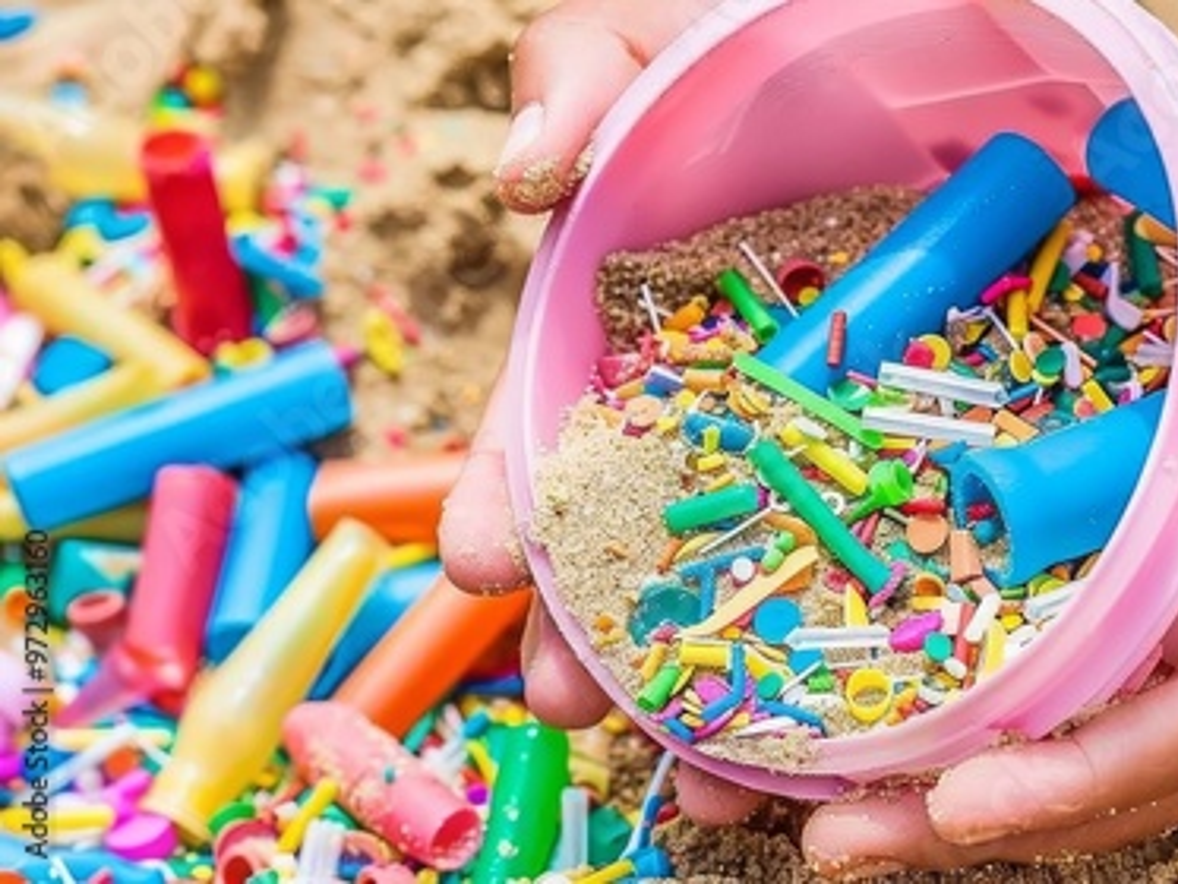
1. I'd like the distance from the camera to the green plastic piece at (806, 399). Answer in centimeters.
approx. 49 centimeters
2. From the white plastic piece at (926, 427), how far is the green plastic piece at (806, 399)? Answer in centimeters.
approx. 2 centimeters
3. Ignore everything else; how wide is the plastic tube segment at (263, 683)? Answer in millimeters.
approx. 14 millimeters
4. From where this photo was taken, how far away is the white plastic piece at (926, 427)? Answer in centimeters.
approx. 48 centimeters
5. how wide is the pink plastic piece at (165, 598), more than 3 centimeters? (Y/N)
N
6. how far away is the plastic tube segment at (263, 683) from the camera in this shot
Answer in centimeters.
approx. 56 centimeters
